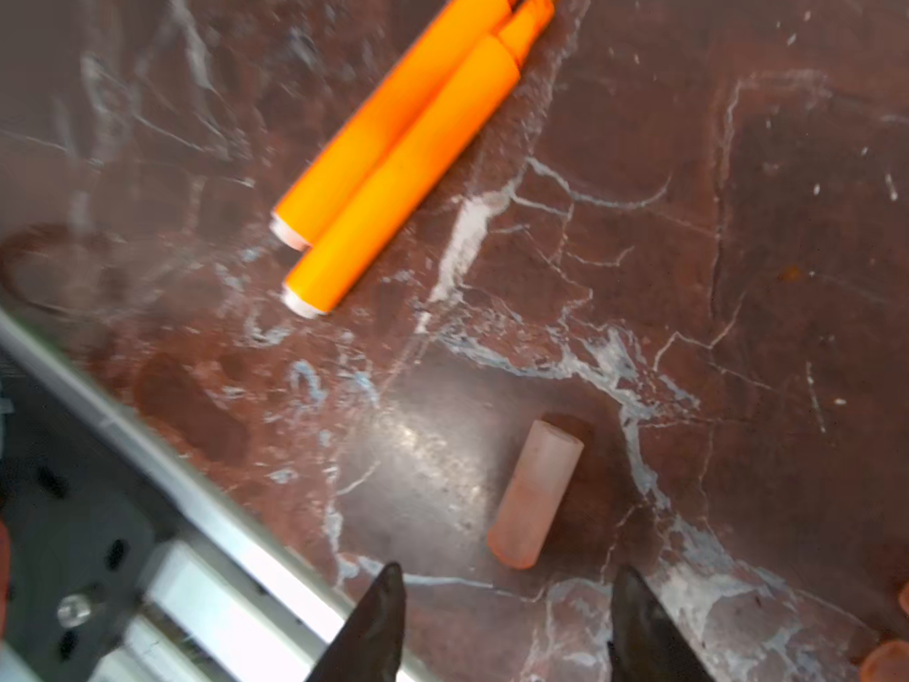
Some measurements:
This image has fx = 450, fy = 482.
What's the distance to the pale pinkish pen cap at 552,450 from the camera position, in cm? 12.7 cm
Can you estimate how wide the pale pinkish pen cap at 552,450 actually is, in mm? 15 mm
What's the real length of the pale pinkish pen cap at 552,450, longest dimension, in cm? 3.9 cm
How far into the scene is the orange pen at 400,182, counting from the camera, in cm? 13.8 cm
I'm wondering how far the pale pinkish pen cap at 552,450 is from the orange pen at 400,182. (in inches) 3.4 in
